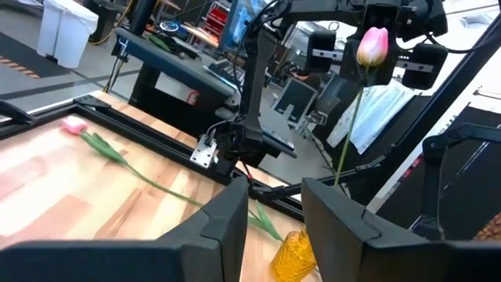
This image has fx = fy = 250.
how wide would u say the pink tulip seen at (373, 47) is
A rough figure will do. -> 3 centimetres
